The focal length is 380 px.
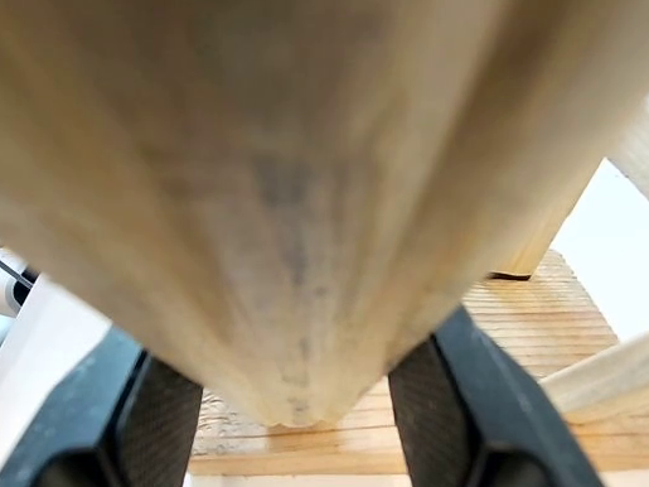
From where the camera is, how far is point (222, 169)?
4.0 centimetres

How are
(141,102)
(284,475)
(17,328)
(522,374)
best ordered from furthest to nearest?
(17,328)
(284,475)
(522,374)
(141,102)

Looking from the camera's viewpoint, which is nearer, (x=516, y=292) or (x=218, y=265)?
(x=218, y=265)

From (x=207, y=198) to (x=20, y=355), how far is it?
25.7 centimetres

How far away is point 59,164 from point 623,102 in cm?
5.9

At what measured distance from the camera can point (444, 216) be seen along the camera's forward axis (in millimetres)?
49

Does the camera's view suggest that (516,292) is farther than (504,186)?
Yes

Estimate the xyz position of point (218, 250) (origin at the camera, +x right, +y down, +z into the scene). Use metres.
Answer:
(-0.014, 0.001, 0.049)

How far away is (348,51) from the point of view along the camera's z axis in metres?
0.03

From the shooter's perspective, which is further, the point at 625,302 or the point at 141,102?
the point at 625,302

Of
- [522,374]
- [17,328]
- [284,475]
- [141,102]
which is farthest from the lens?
[17,328]

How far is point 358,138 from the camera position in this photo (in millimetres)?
39

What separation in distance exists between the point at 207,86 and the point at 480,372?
57mm

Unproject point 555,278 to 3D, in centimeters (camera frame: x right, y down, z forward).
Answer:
(14.5, 2.2, 24.7)

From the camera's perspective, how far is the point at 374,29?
0.109 feet

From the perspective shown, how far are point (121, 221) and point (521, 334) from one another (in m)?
0.22

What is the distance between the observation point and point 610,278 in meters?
0.28

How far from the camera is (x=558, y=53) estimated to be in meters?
0.04

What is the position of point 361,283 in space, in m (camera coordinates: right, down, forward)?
(0.005, 0.006, 0.056)

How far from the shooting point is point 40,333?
0.23 meters

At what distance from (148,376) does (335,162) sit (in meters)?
0.05

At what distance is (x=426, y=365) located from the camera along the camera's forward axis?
0.224 feet

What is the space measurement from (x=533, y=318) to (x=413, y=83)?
0.23m
